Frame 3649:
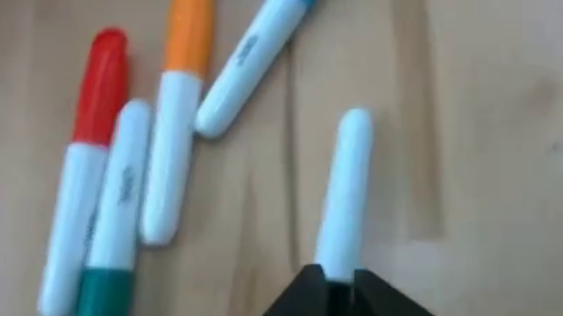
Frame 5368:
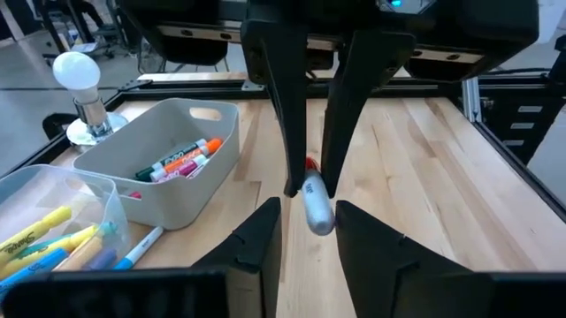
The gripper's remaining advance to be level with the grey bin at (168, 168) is 290 mm.
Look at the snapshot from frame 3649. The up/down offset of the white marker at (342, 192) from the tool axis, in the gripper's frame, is 19 mm up.
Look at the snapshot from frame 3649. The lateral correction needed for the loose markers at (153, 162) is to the left.
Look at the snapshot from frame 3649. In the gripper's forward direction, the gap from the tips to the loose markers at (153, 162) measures 25 mm.
